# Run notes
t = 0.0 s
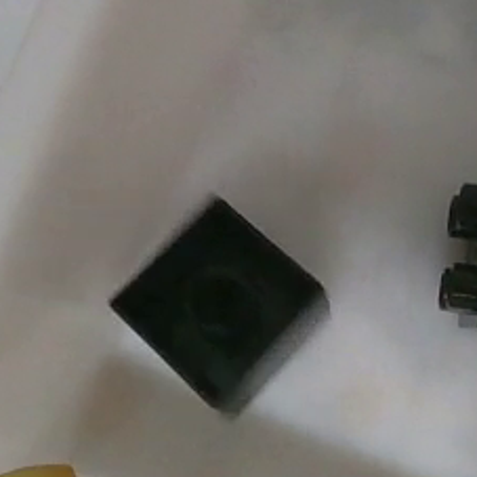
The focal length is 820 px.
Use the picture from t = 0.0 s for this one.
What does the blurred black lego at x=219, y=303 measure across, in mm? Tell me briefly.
My estimate is 36 millimetres.
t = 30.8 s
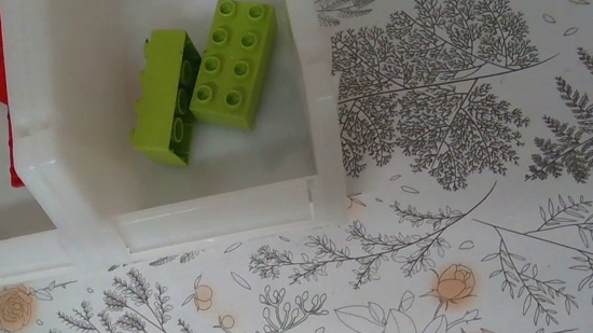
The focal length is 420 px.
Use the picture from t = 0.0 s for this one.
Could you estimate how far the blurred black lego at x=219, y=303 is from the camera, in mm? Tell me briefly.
It's about 168 millimetres away.
